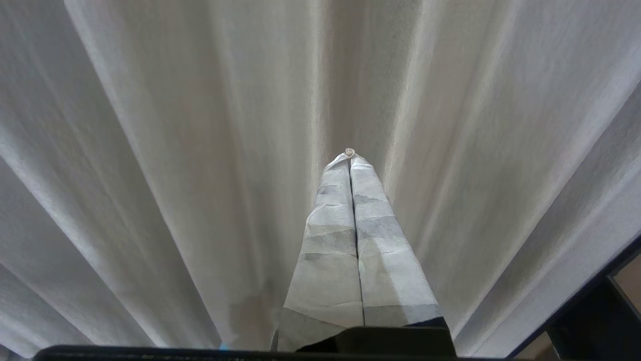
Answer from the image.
From where this photo was taken, how far away is the point at <160, 176>, in centimetres?
Answer: 38.4
